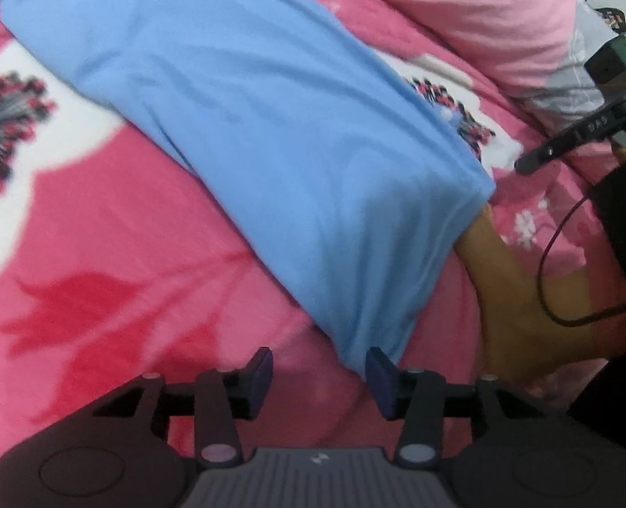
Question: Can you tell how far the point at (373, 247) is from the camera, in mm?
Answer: roughly 203 millimeters

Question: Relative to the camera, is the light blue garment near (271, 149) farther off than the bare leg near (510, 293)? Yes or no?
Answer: no

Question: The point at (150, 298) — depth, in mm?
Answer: roughly 155 millimeters

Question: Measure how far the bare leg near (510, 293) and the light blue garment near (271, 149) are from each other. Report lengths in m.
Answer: roughly 0.246 meters

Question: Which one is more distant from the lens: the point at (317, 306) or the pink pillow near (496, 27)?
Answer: the pink pillow near (496, 27)

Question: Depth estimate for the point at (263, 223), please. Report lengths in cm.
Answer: roughly 17.6 centimeters

